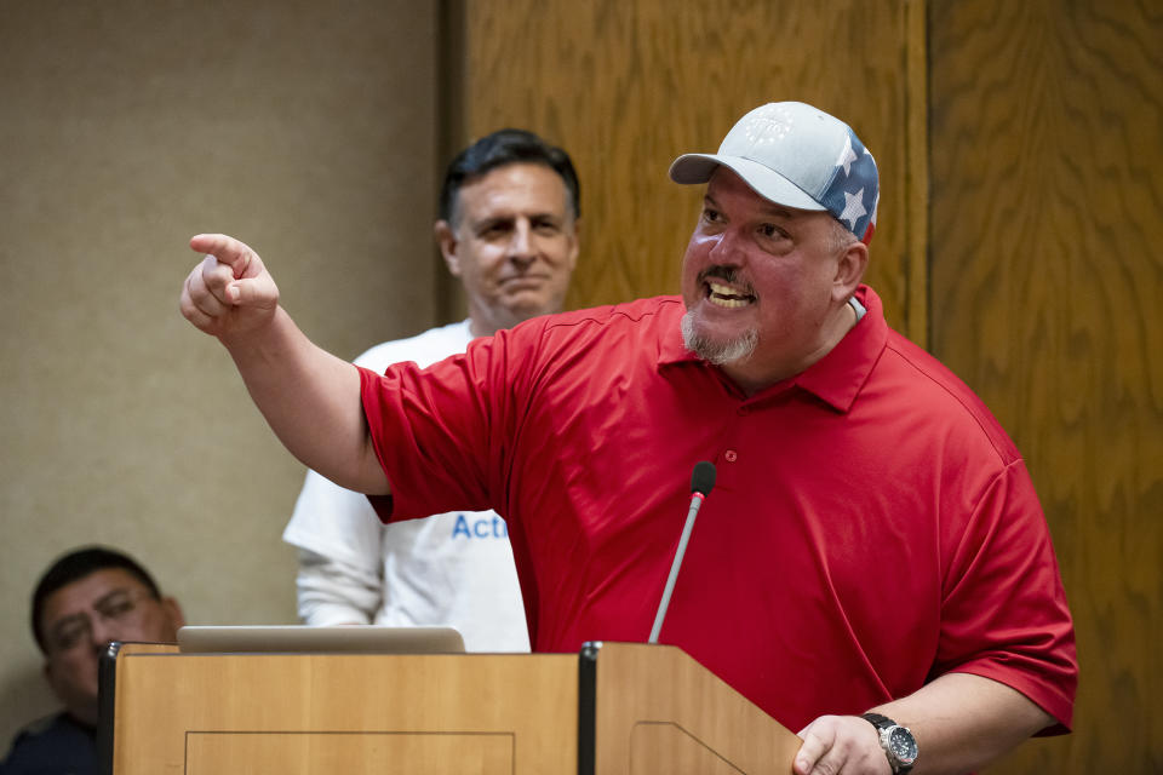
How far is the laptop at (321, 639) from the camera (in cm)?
383.1
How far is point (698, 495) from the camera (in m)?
4.01
